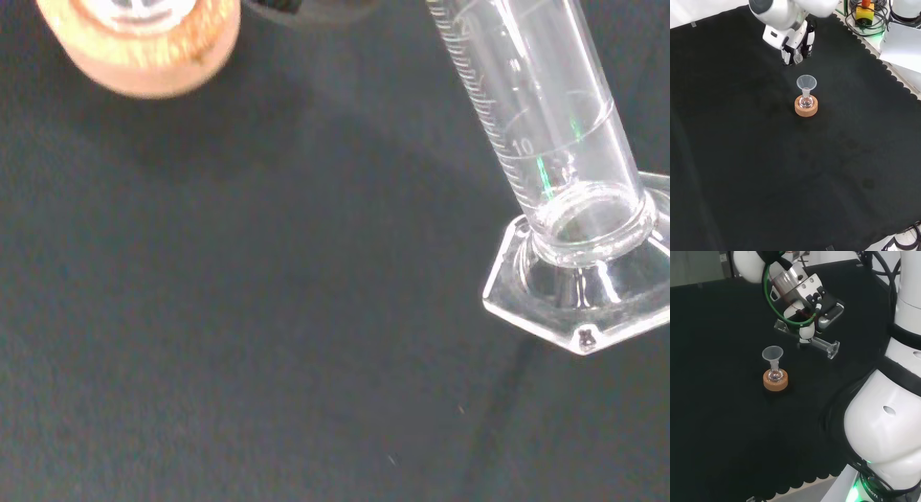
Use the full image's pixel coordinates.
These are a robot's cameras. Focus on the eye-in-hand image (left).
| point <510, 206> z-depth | 29.5 cm. |
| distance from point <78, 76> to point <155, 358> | 12.3 cm. |
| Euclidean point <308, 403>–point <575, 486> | 12.3 cm. |
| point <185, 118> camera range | 27.6 cm. |
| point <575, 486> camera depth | 28.2 cm. |
